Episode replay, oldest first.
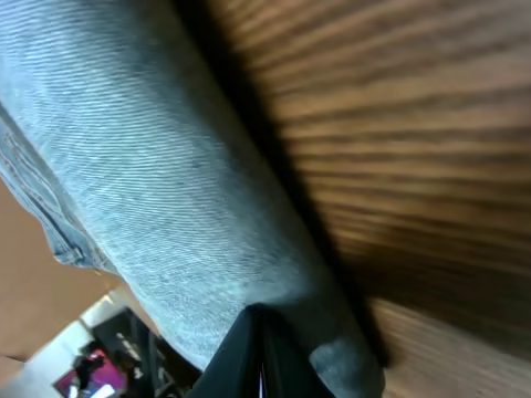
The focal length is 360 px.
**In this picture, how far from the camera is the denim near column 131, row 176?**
8.5 centimeters

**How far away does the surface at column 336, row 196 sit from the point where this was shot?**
7.7 centimeters

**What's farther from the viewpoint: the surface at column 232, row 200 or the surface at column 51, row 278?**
the surface at column 51, row 278

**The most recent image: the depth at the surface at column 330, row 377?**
9.4 centimeters

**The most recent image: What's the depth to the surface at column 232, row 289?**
9.1 centimeters

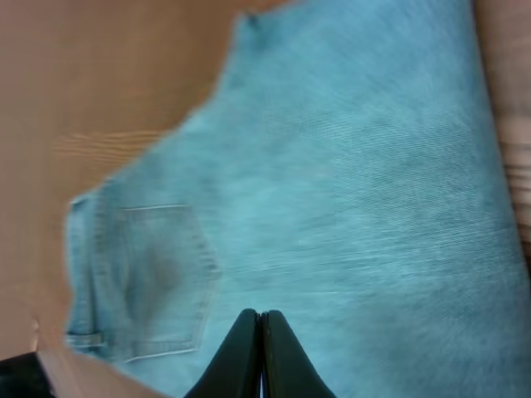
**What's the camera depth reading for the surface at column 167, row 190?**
30.9 centimeters

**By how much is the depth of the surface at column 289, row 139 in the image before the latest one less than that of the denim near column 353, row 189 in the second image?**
7.5 centimeters

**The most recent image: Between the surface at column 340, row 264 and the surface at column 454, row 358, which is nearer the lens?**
the surface at column 454, row 358

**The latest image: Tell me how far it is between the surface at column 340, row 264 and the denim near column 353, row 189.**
3.3 centimeters

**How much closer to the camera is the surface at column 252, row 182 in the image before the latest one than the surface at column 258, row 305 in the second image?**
12.2 centimeters

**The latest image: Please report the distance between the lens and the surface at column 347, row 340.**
15.0 centimeters

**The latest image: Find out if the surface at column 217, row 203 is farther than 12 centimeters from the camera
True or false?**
true

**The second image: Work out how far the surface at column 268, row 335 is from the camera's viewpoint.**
7.6 centimeters

